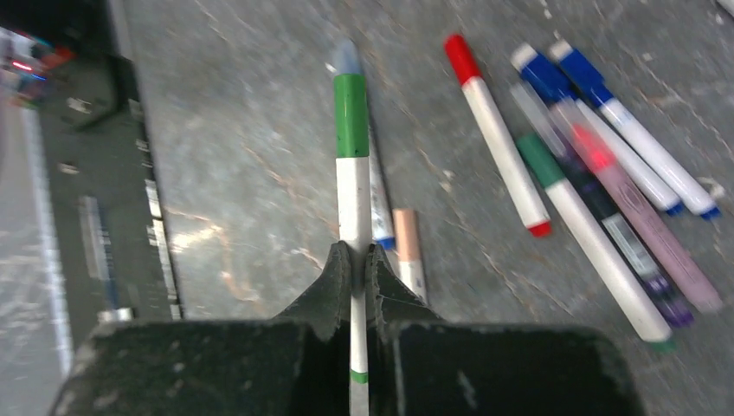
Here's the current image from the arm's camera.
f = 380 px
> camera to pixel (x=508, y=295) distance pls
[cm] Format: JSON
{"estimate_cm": 20.6}
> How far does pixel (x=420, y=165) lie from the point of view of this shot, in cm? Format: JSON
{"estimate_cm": 22.6}
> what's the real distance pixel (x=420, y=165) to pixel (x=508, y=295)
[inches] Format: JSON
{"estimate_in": 3.5}
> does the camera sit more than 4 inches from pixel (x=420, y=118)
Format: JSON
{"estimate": true}
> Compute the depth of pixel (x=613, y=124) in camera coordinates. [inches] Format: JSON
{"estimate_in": 7.5}
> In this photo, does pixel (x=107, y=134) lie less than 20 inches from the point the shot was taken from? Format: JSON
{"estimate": true}
